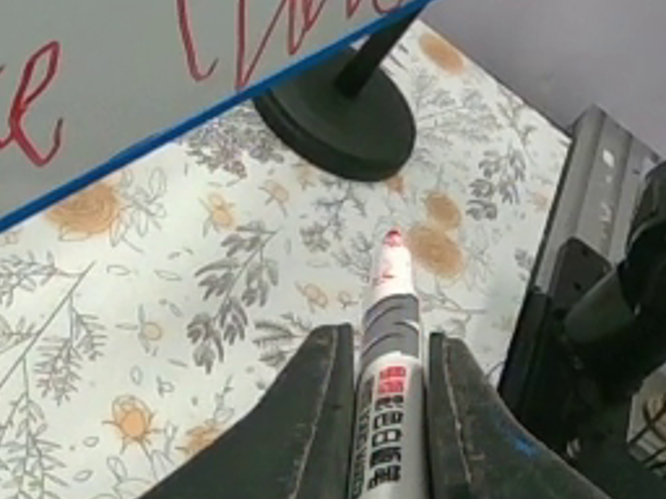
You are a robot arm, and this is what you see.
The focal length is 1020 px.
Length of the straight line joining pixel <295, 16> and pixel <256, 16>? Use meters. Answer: The actual distance between pixel <295, 16> and pixel <256, 16> is close to 0.019 m.
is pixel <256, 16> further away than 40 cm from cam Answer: no
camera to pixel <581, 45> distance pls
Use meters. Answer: Pixel <581, 45> appears at a camera distance of 0.808 m.
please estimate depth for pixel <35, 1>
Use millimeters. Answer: In this image, the depth of pixel <35, 1> is roughly 255 mm.
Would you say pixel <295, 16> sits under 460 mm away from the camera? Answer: yes
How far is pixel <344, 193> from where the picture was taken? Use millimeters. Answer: The depth of pixel <344, 193> is 592 mm.
